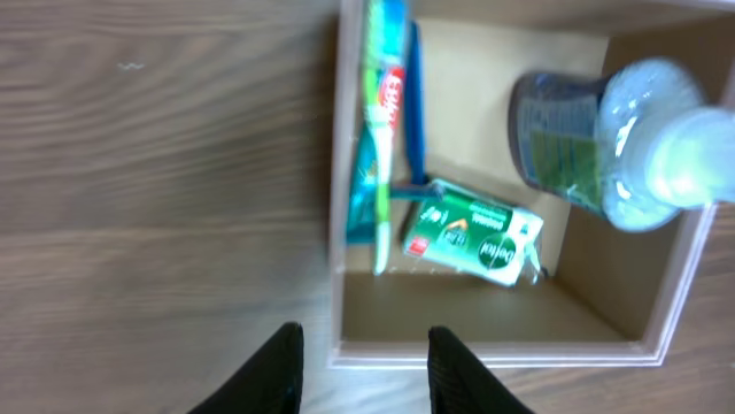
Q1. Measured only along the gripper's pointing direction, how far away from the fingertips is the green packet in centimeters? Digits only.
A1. 15.0

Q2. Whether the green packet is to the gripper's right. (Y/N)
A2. Y.

